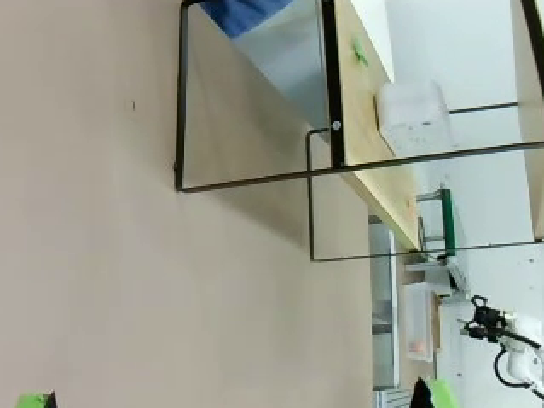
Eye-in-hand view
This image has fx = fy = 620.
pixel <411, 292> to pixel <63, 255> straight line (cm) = 195.2
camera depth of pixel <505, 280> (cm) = 334.6
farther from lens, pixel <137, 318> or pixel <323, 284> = pixel <323, 284>
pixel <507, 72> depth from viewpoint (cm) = 271.4
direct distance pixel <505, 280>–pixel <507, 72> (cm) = 123.3
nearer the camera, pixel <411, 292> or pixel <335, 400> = pixel <335, 400>
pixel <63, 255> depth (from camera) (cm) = 40.3
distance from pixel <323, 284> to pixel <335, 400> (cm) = 19.8
